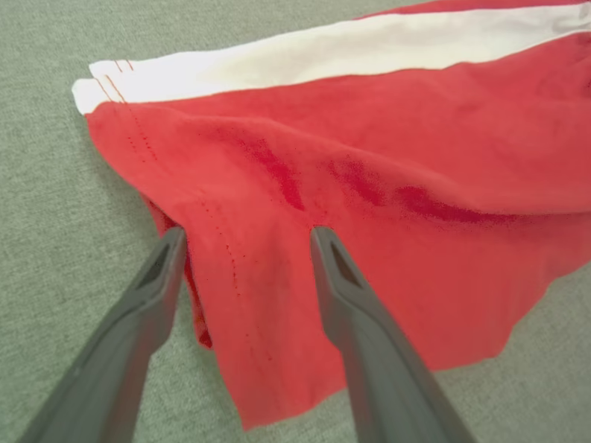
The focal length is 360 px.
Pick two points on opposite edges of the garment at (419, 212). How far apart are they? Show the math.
Actual size: about 18.2 cm
Opposite edges: (364, 16), (462, 365)
Size in pixels = sqrt((462 - 364)^2 + (365 - 16)^2) = 362 px
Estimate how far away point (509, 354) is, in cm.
16.4
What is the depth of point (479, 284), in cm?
16.2
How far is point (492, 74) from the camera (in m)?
0.21
